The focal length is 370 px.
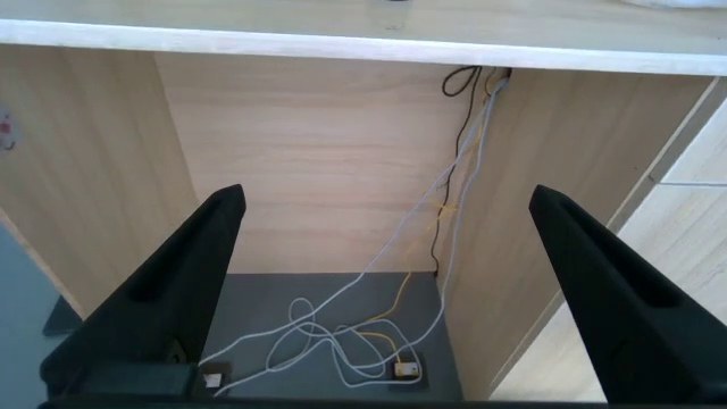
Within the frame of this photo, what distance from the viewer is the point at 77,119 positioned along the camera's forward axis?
0.532 metres

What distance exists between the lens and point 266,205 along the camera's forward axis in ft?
3.455

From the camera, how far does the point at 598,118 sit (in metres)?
0.541

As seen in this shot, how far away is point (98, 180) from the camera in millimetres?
579

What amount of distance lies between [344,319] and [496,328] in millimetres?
487

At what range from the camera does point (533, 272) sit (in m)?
0.702

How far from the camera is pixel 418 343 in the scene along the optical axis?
3.709ft

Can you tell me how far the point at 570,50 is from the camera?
300 millimetres

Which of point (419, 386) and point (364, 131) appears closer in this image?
point (364, 131)

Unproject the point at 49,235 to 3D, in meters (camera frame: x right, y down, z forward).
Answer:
(-0.399, 0.034, 0.479)

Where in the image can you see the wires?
[340, 348]

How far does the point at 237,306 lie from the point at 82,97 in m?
0.790

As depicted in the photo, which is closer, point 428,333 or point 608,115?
point 608,115

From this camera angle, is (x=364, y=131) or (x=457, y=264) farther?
(x=457, y=264)

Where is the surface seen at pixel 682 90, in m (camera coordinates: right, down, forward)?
(0.352, -0.131, 0.414)

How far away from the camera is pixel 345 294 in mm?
1217

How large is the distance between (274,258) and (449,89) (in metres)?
0.738

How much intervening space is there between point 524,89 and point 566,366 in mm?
576
